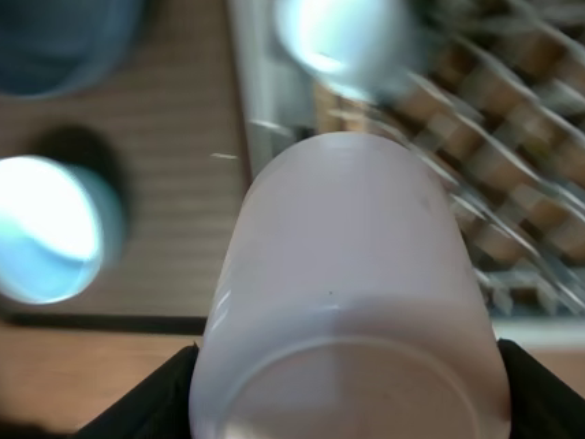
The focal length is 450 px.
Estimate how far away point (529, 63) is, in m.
0.29
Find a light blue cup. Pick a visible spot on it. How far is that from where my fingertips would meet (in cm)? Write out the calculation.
Where the fingertips would meet: pixel (335, 382), depth ~ 9.5 cm
Light blue cup: pixel (41, 219), depth ~ 40.3 cm
Ahead = object depth - fingertip depth = 40.3 - 9.5 = 30.8 cm
Right of the fingertips ~ -27.0 cm
Down from the fingertips ~ -3.5 cm
Straight-line distance = sqrt(ahead**2 + right**2 + down**2) = sqrt(30.8**2 + (-27.0)**2 + (-3.5)**2) = 41.1 cm
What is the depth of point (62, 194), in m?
0.39
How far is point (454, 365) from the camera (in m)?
0.07
